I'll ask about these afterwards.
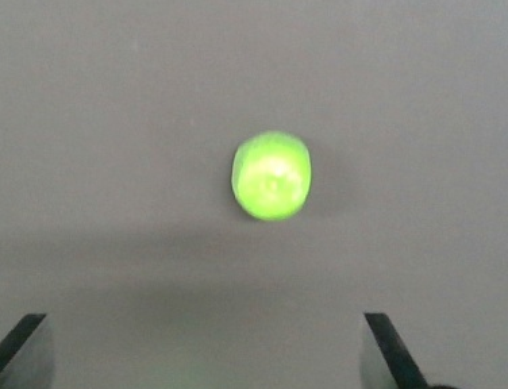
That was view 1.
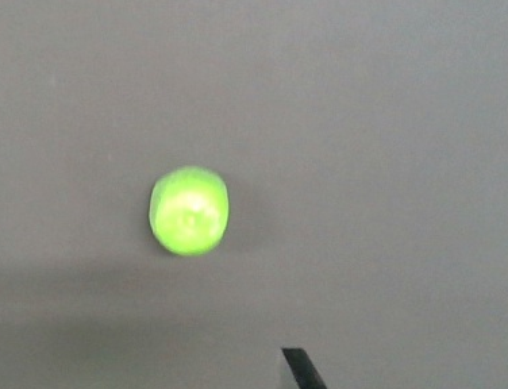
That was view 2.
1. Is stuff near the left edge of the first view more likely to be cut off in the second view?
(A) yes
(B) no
(A)
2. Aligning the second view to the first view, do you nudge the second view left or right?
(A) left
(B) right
(B)
